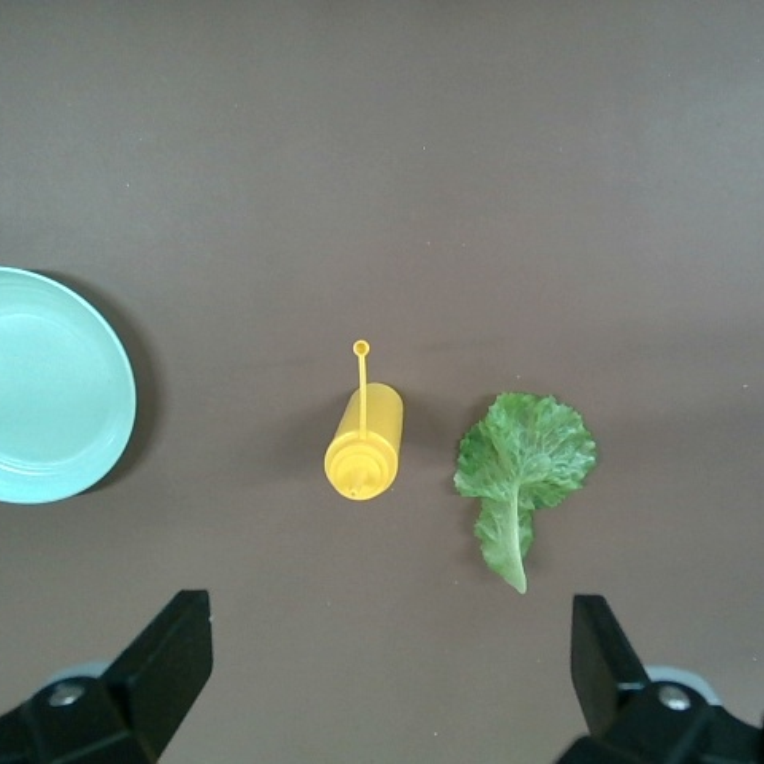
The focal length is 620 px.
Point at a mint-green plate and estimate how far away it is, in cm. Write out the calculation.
Pixel: (29, 378)
Opposite edges: (31, 272), (31, 502)
Size in the image = 502 - 272 = 230 px
Real size ≈ 19.5 cm
Distance from the camera = focal length * real size / size in the image = 620 * 19.5 / 230 = 52.6 cm
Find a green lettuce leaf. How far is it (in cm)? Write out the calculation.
Pixel: (527, 454)
Opposite edges: (479, 540), (556, 401)
Size in the image = sqrt((556 - 479)^2 + (540 - 401)^2) = 159 px
Real size ≈ 14.0 cm
Distance from the camera = focal length * real size / size in the image = 620 * 14.0 / 159 = 54.6 cm
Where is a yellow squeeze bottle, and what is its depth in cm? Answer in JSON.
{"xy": [362, 457], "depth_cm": 38.6}
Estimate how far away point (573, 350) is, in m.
0.53
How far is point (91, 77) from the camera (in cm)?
47.0
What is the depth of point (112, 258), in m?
0.50
